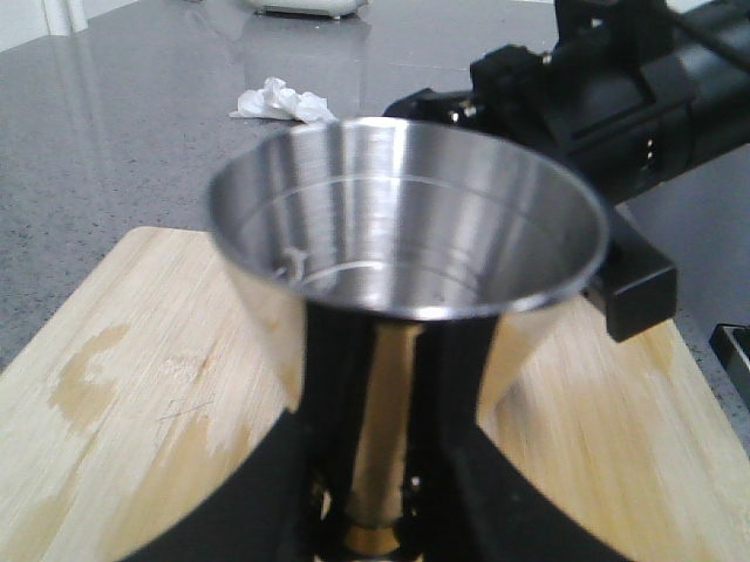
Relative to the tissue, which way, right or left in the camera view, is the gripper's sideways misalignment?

Right

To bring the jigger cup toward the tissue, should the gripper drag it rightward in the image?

No

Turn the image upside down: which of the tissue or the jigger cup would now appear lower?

The tissue

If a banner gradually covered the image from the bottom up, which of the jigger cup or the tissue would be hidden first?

The jigger cup

